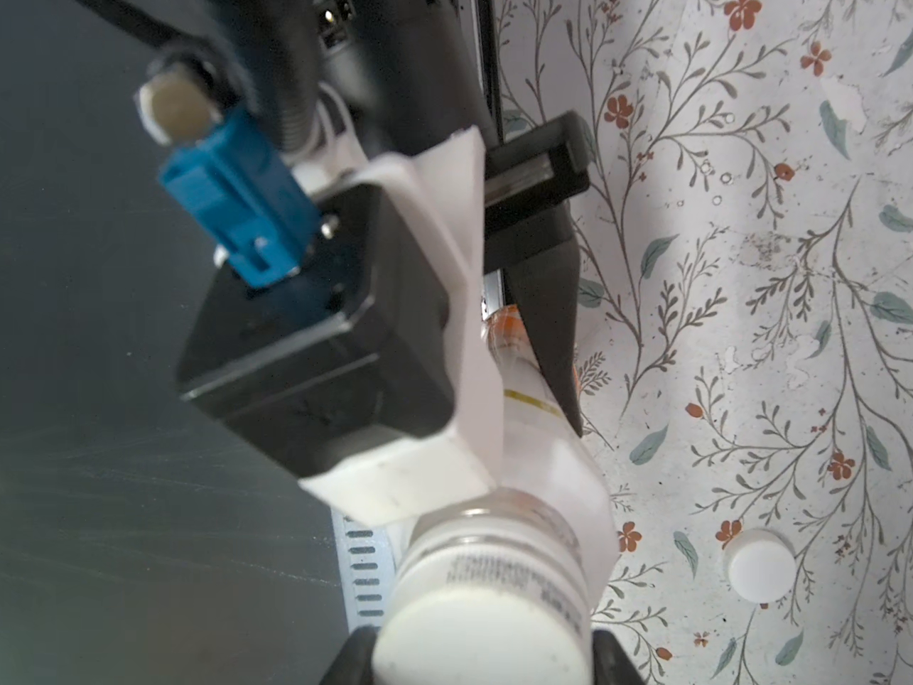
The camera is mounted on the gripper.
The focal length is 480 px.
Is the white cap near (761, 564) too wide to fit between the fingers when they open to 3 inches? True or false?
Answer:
False.
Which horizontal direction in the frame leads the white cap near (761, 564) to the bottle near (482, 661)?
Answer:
Left.
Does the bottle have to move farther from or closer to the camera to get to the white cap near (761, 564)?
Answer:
Farther.
